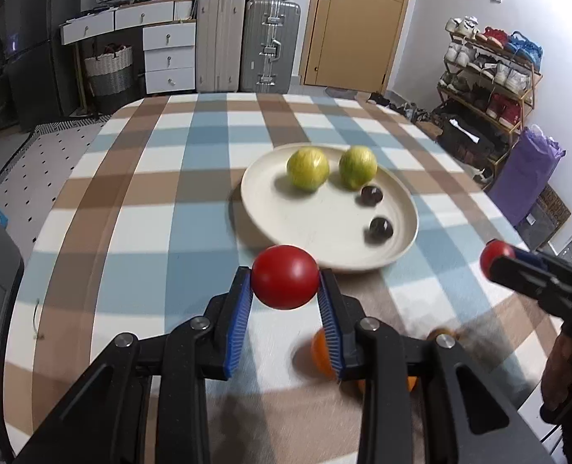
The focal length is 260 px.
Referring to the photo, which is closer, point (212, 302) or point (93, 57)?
point (212, 302)

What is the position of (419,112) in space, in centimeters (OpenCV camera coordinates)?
(105.0, -90.6, 165.0)

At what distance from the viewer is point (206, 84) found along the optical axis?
1.427 m

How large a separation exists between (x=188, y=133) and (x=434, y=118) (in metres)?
1.774

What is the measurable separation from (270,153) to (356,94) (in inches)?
88.63

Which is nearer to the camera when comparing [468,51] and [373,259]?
[373,259]

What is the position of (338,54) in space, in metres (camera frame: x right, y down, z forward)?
(0.479, -1.581, 1.864)

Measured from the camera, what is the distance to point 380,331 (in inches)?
3.06

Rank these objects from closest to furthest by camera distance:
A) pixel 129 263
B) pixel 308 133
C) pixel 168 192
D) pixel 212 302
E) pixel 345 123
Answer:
1. pixel 212 302
2. pixel 129 263
3. pixel 168 192
4. pixel 308 133
5. pixel 345 123

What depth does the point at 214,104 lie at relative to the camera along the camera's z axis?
1.497ft

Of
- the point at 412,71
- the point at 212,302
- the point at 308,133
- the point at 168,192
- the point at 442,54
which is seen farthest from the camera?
the point at 412,71

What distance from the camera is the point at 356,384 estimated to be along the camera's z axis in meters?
0.163

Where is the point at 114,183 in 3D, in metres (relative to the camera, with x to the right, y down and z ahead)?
(-0.215, -0.056, 0.266)

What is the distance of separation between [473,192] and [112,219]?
0.553m

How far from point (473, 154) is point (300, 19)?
1.741m

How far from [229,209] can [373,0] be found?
96.60 inches

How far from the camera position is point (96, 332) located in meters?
0.153

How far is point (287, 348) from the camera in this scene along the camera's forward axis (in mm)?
179

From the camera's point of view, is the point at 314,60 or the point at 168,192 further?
the point at 314,60

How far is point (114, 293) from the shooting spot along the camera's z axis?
180 millimetres

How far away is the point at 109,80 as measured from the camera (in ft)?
3.785

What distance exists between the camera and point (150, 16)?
3.143 feet

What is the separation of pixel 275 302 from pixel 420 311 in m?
0.171
